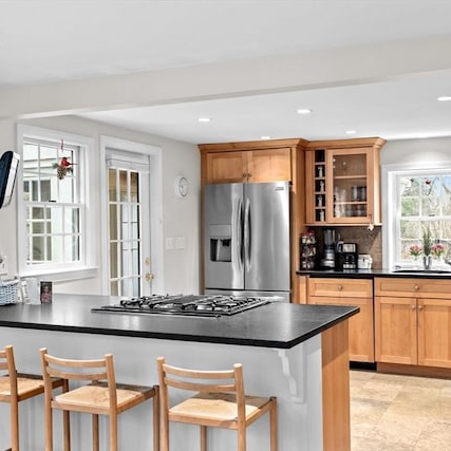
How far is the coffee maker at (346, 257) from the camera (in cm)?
660.9
